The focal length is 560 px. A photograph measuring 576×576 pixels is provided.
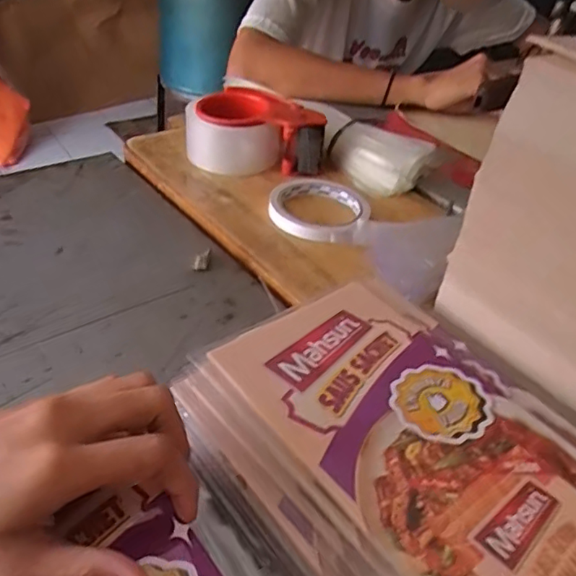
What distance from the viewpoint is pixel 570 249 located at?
306 millimetres

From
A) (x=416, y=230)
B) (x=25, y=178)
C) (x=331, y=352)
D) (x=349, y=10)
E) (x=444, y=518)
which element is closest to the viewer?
(x=444, y=518)

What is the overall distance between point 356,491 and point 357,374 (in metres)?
0.075

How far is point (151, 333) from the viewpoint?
40.9 centimetres

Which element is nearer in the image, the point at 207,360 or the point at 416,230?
the point at 207,360

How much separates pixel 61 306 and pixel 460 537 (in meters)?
0.312

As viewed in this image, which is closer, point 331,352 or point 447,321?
point 331,352

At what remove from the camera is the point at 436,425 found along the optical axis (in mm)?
302

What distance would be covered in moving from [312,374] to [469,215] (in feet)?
0.441

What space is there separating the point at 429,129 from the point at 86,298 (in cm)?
52.9

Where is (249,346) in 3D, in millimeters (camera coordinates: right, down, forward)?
(-23, 35, 331)

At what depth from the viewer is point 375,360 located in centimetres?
33.5

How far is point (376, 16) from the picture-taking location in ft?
3.164

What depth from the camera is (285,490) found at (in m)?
0.280

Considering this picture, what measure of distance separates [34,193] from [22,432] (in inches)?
14.94

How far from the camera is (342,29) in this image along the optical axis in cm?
94.4

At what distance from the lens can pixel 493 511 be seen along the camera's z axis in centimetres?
26.5

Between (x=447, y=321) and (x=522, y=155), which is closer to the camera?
(x=522, y=155)

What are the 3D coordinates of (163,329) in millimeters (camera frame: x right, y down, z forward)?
(-92, 31, 412)

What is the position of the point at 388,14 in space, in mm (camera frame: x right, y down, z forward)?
(173, -473, 972)

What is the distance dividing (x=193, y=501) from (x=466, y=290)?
0.708 feet

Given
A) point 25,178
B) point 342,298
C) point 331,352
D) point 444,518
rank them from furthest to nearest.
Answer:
point 25,178
point 342,298
point 331,352
point 444,518

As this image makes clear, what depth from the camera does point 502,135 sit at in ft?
1.008
